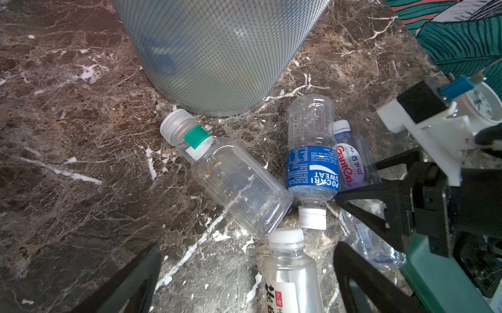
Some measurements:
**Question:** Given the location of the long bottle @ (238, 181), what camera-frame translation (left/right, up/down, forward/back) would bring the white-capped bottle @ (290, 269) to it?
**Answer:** left: 0.051 m, up: 0.078 m, forward: 0.008 m

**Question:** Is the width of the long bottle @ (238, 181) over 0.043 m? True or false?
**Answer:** true

